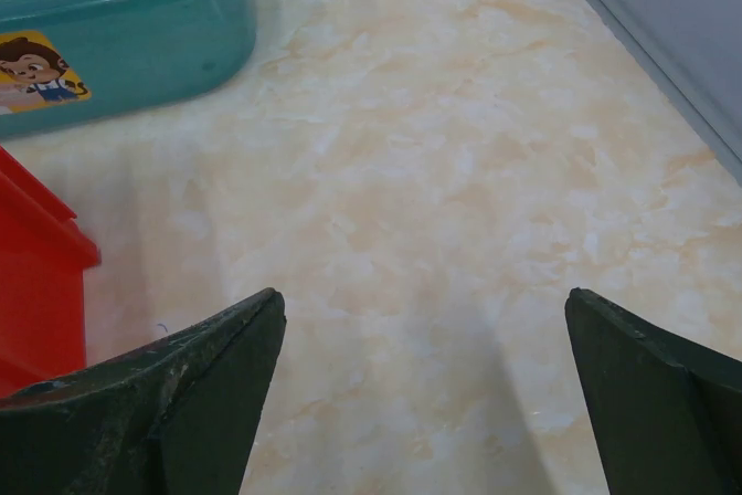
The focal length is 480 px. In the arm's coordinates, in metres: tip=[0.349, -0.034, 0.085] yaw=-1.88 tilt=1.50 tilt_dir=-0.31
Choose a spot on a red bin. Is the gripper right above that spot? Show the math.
Red bin: pixel (32, 251)
Where the gripper would land: (432, 377)
Gap right in the image ≈ -0.165 m
Gap up in the image ≈ 0.039 m
Image right, in the arm's axes = (cos(yaw), sin(yaw)) = (cos(-1.88), sin(-1.88)) = (-0.304, -0.953)
Image up, in the arm's axes = (-sin(yaw), cos(yaw)) = (0.953, -0.304)
Move = gap right * image right + gap up * image up = -0.165 * (-0.304, -0.953) + 0.039 * (0.953, -0.304) = (0.087, 0.145) m
Target = tip + move = (0.349, -0.034) + (0.087, 0.145) = (0.436, 0.111) m
Length of the move = sqrt(0.087^2 + 0.145^2) = 0.169 m
Lined up (within 0.02 m)? 0.169 >= 0.02, so no
